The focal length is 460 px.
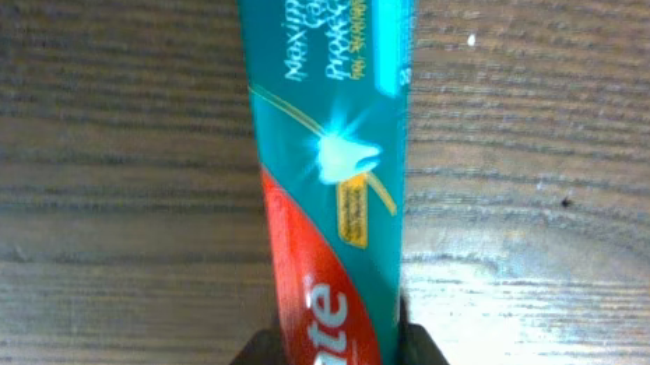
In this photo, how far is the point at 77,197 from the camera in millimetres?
87

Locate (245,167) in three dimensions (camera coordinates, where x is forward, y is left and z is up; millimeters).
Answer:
(89, 16, 3)

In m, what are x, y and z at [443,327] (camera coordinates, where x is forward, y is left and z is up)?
(0.099, -0.026, -0.032)

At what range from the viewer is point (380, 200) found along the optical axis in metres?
0.076

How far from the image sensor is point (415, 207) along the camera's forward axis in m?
0.093

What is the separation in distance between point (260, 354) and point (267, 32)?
0.180 feet

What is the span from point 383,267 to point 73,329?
6.6 centimetres

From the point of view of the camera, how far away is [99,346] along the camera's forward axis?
9.3 centimetres

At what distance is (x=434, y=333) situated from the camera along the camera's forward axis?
9.9cm

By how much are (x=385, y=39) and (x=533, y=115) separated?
39 millimetres

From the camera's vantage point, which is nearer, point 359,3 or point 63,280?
point 359,3

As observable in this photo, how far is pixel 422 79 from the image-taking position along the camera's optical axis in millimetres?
88

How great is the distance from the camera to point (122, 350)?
0.094 metres

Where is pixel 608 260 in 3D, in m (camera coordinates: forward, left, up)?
(0.099, -0.062, -0.017)

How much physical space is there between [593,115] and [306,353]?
74 millimetres

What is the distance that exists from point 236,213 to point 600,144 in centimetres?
7.6

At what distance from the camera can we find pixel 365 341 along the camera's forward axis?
0.081 meters

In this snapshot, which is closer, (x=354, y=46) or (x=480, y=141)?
(x=354, y=46)

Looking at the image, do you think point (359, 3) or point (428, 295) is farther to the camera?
point (428, 295)

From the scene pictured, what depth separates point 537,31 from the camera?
0.088 meters
